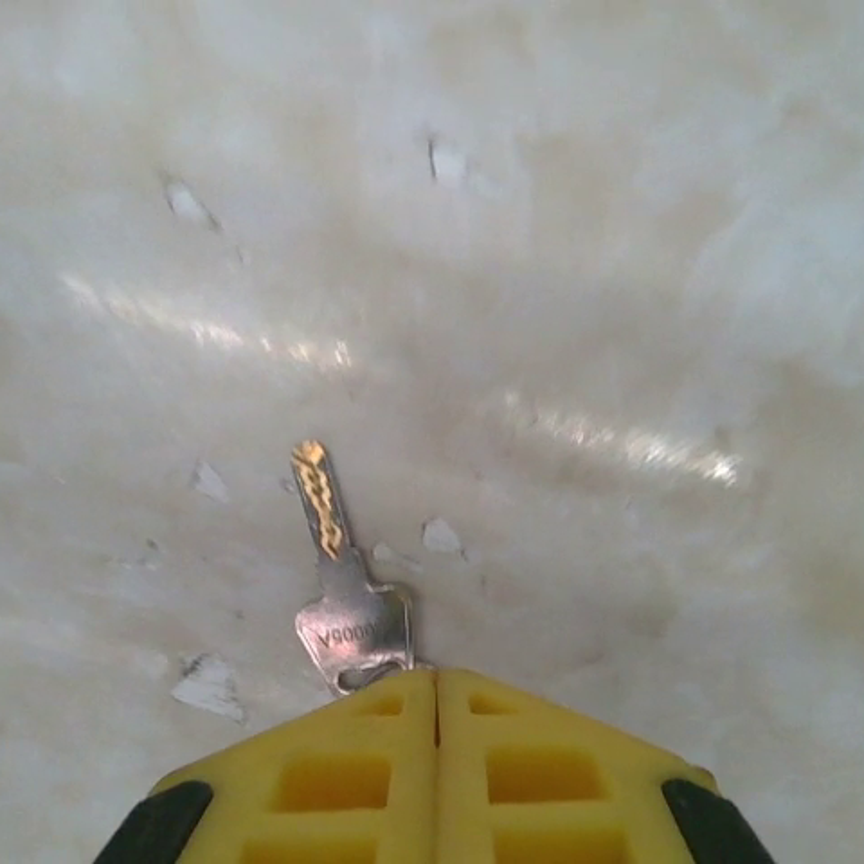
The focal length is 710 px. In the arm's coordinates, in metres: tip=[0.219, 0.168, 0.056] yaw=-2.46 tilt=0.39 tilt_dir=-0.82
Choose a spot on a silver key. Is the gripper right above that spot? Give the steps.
Silver key: pixel (341, 585)
Where the gripper would land: (436, 598)
Offset right in the image: about -0.020 m
Offset up in the image: about 0.003 m
Image right, in the arm's axes = (cos(yaw), sin(yaw)) = (cos(-2.46), sin(-2.46)) = (-0.777, -0.630)
Image up, in the arm's axes = (-sin(yaw), cos(yaw)) = (0.630, -0.777)
Move = offset right * image right + offset up * image up = -0.020 * (-0.777, -0.630) + 0.003 * (0.630, -0.777) = (0.017, 0.010) m
New position = tip + move = (0.219, 0.168) + (0.017, 0.010) = (0.236, 0.178) m
Length of the move = sqrt(0.017^2 + 0.010^2) = 0.01972 m
Lined up (within 0.02 m)? 0.01972 < 0.02, so yes
